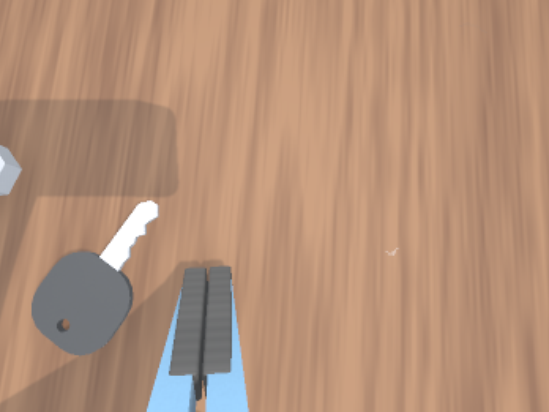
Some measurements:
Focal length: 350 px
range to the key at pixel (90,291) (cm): 10
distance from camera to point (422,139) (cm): 12
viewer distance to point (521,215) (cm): 12
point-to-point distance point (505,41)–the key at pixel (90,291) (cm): 16
